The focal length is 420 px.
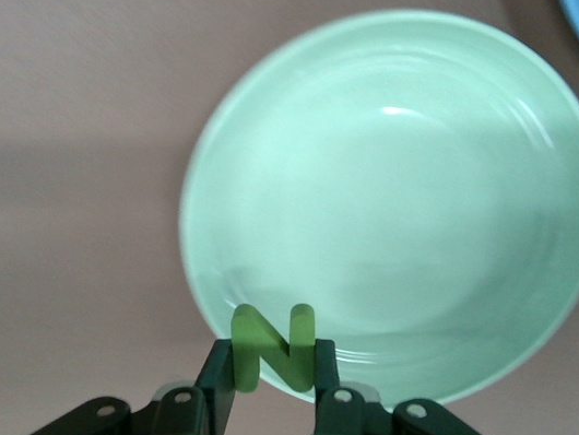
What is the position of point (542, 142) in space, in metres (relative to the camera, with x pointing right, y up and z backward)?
(0.122, 0.036, -0.200)

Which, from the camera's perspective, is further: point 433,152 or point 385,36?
point 433,152

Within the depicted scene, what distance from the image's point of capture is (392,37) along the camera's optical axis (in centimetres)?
17.8

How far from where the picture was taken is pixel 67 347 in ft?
0.803

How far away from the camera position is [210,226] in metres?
0.202

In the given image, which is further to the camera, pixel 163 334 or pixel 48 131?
pixel 163 334

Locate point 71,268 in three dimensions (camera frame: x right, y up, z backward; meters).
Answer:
(-0.118, -0.028, -0.230)

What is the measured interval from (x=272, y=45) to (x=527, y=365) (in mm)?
234

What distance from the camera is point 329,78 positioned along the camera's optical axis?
0.192m

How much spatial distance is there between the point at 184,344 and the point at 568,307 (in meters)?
0.207

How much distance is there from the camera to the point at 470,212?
0.219 meters

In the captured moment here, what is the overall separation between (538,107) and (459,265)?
87 mm

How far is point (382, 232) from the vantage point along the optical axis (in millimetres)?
221

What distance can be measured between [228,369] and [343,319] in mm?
103

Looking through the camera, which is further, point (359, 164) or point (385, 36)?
point (359, 164)

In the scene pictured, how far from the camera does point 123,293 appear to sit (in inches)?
9.24

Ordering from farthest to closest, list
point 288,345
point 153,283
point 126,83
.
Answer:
point 153,283, point 126,83, point 288,345

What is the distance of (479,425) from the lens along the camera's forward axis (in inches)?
10.37

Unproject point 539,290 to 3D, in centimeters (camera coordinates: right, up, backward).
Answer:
(13.3, -3.9, -22.0)

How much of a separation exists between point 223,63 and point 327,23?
0.052 metres

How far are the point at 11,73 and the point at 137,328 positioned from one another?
14.4cm

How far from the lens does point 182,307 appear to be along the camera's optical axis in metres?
0.238

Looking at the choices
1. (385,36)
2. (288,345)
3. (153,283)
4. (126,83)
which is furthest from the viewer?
(153,283)
